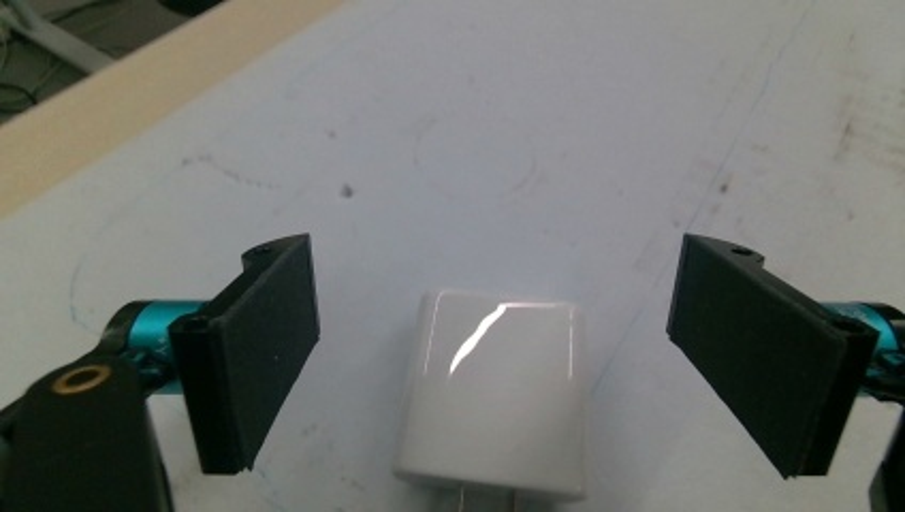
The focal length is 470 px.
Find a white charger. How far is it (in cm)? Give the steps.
Location: (494, 414)
Endpoints: (407, 382), (583, 404)
Size in pixels = sqrt((583 - 407)^2 + (404 - 382)^2) = 177 px
Real size: about 4.4 cm
Depth = focal length * real size / size in pixels = 470 * 4.4 / 177 = 11.7 cm
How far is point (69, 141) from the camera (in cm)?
19.4
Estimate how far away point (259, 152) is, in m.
0.191
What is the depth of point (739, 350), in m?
0.084
